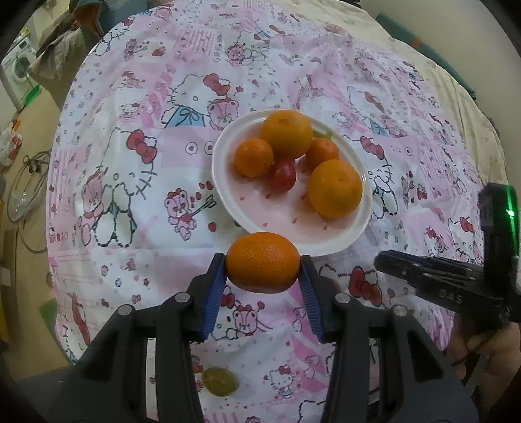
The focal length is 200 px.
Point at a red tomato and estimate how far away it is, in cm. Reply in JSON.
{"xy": [282, 174], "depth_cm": 21.2}
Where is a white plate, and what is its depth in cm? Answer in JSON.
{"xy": [329, 242], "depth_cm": 19.6}
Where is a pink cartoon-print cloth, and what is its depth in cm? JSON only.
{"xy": [137, 182], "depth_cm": 17.1}
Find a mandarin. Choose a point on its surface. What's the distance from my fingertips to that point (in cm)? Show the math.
Where the fingertips would meet: at (261, 261), depth ≈ 13.1 cm
Mandarin: at (262, 262), depth ≈ 10.1 cm
Ahead = object depth − fingertip depth = 10.1 − 13.1 = -3.0 cm
Right of the fingertips ≈ 0.1 cm
Down from the fingertips ≈ -0.7 cm
Total distance = √(ahead² + right² + down²) = √((-3.0)² + 0.1² + (-0.7)²) = 3.1 cm
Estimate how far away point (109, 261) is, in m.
0.143
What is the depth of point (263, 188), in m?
0.226
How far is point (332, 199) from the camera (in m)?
0.194
